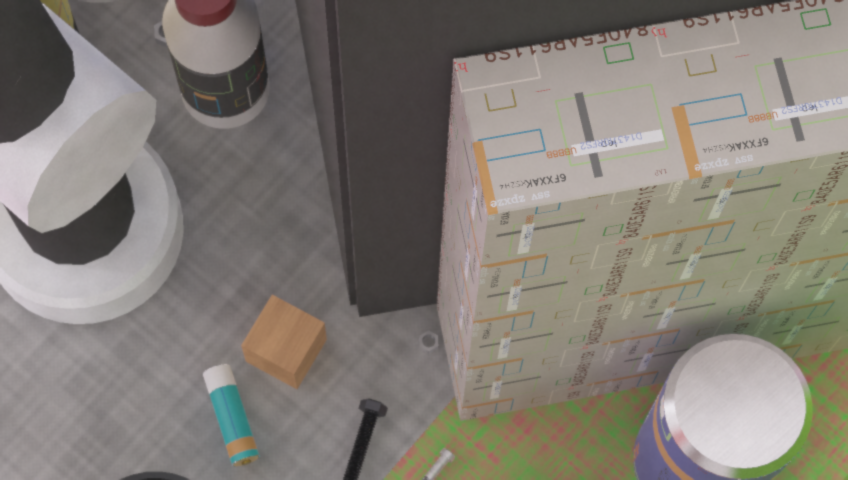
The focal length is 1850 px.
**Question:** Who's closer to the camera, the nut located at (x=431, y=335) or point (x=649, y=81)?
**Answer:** point (x=649, y=81)

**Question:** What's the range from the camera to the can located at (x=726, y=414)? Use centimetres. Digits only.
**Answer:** 81.6

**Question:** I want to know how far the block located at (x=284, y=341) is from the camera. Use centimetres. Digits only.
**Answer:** 91.9

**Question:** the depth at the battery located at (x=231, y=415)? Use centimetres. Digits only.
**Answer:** 92.2

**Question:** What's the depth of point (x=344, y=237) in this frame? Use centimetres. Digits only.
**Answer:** 85.6

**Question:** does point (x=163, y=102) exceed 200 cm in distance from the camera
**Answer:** no

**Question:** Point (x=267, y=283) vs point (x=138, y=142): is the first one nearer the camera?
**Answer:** no

